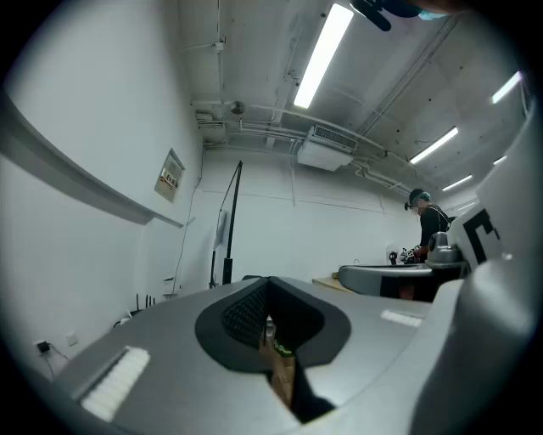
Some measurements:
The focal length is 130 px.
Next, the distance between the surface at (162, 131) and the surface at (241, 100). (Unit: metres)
1.209m.
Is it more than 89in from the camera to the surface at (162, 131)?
No.
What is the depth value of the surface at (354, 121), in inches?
74.9in.
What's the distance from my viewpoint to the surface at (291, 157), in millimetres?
2532mm.
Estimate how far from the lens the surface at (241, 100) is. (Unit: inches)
58.4in.
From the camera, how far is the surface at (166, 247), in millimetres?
1370mm.
